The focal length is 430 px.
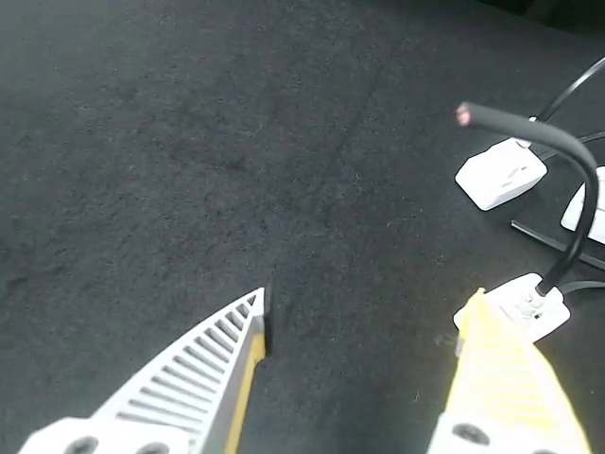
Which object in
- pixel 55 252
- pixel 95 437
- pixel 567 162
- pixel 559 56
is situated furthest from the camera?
pixel 559 56

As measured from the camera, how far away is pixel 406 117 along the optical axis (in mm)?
296

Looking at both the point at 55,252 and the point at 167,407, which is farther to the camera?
the point at 55,252

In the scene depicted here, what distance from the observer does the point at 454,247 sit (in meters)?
0.248

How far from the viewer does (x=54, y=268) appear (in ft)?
0.715

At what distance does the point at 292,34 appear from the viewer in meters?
0.328

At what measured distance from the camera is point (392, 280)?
0.767 feet

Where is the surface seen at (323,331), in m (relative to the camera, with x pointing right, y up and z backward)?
(0.016, -0.055, -0.216)

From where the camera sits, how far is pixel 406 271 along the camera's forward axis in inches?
9.35

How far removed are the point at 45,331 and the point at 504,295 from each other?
221 mm

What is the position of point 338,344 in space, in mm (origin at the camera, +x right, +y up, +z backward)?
(23, -61, -213)

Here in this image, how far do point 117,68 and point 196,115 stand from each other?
67 millimetres

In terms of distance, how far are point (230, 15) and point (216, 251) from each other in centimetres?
20.1

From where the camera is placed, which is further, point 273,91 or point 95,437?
point 273,91

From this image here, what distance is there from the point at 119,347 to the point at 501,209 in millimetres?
228

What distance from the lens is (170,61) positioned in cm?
30.0

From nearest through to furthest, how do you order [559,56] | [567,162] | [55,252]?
1. [55,252]
2. [567,162]
3. [559,56]

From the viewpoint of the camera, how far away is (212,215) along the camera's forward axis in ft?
0.795

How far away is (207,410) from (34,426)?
0.145 metres

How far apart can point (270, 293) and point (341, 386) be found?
0.056m

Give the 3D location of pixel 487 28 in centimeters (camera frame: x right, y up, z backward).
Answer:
(16.1, 16.0, -35.8)

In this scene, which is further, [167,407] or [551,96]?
[551,96]

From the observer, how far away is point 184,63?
30.0 centimetres
